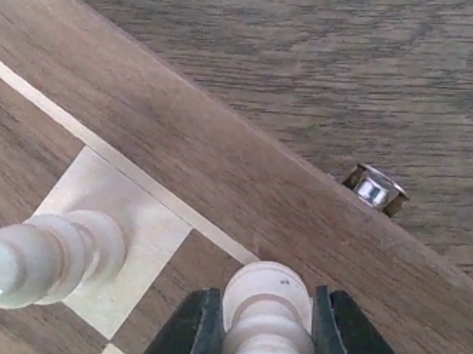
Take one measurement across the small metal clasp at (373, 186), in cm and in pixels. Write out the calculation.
True size: about 1.4 cm
Endpoints: (352, 171), (400, 207)
Size in the image = sqrt((400 - 352)^2 + (207 - 171)^2) = 60 px
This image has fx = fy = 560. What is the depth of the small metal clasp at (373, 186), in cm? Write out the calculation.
Depth = focal length * true size / size in the image = 560 * 1.4 / 60 = 13.1 cm
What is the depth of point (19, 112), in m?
0.127
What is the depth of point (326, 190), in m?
0.120
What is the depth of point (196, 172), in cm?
12.2
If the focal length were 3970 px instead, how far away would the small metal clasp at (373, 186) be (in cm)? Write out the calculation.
Depth = focal length * true size / size in the image = 3970 * 1.4 / 60 = 92.6 cm
